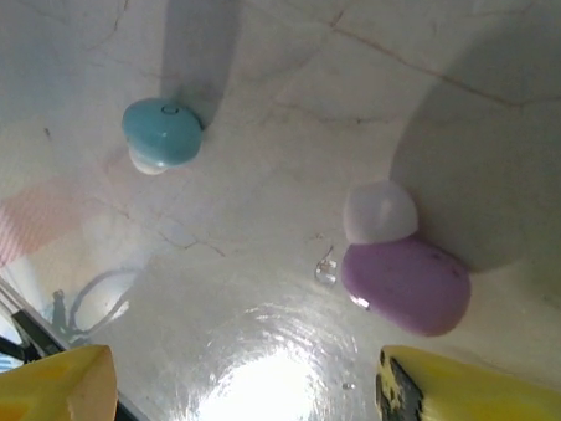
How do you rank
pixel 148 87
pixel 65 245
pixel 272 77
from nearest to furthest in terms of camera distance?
pixel 272 77
pixel 148 87
pixel 65 245

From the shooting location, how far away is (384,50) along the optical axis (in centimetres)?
7.7

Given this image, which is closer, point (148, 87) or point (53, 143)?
point (148, 87)

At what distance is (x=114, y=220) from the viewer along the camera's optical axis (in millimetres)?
181

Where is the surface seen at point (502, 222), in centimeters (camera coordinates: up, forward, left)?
(-0.2, 7.8, -3.4)

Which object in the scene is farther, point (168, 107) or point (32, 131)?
point (32, 131)

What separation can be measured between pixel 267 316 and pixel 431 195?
68mm

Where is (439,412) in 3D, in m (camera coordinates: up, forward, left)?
(-0.027, 0.069, -0.021)

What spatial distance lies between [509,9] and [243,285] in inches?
3.79

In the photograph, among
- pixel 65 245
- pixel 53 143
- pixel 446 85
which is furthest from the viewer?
pixel 65 245

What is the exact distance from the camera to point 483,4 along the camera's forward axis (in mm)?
65

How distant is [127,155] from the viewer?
0.492ft

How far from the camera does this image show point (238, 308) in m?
0.145

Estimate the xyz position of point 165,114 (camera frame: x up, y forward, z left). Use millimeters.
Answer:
(22, 111, 27)

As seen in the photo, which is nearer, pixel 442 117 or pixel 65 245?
pixel 442 117

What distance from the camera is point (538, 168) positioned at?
7.0 cm

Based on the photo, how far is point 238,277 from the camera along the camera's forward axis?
13.7cm

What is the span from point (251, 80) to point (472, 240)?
2.02 inches

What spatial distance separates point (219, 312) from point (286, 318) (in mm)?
33

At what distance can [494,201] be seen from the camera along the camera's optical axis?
77mm

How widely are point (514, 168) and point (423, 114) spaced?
1.5 centimetres

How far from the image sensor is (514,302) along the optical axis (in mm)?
83
